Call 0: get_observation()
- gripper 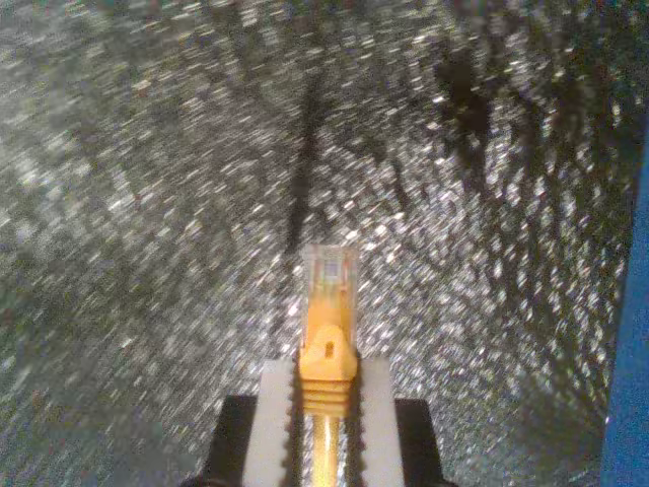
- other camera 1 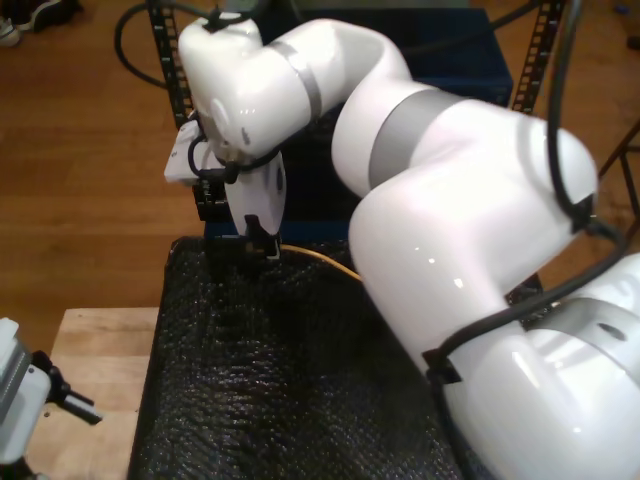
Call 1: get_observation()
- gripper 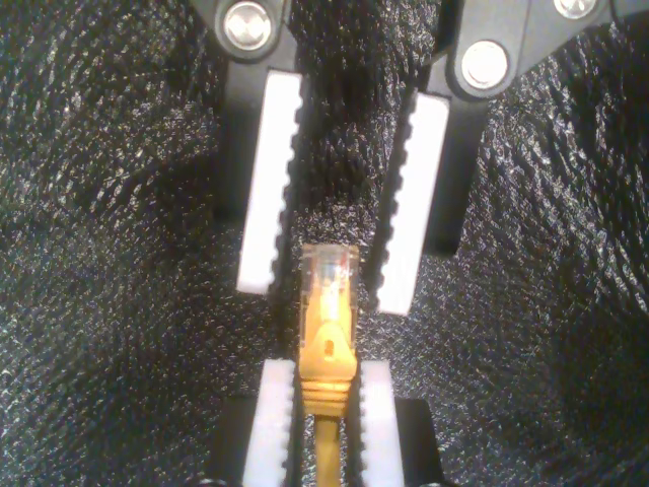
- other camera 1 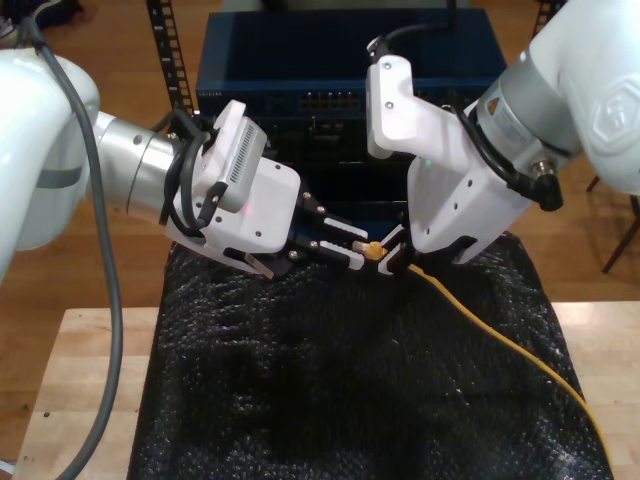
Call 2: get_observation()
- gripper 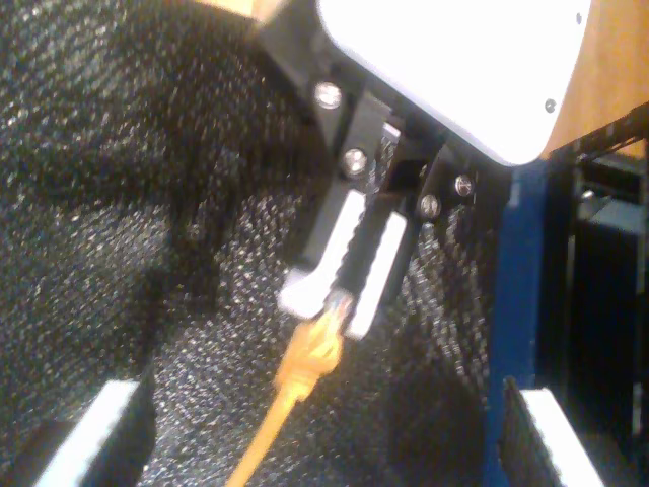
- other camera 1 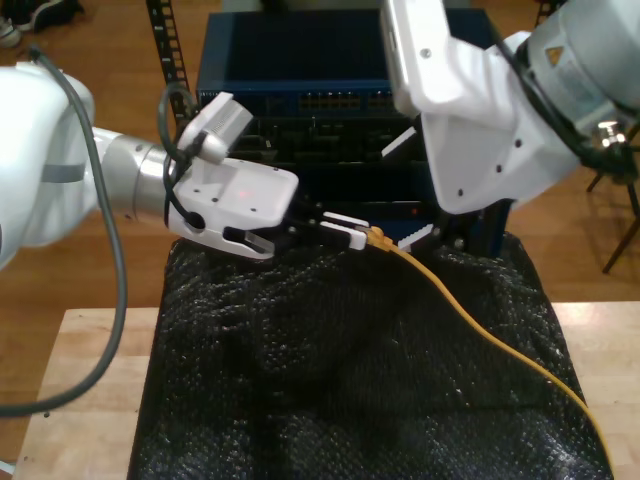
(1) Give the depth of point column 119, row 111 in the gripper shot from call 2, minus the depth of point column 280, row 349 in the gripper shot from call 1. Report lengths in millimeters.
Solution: 65
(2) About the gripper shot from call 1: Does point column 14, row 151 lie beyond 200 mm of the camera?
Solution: Yes
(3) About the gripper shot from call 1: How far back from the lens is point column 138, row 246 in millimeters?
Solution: 398
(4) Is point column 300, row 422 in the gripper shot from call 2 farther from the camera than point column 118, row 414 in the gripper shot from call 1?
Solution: Yes
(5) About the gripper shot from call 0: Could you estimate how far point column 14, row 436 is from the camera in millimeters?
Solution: 290
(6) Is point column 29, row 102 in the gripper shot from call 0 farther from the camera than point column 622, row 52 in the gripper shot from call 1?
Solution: No
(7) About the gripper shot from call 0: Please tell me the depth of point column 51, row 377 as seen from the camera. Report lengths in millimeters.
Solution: 274
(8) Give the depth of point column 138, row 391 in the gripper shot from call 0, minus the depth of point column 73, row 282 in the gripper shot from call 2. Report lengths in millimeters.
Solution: -165
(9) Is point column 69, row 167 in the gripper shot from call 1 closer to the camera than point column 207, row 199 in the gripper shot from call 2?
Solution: Yes
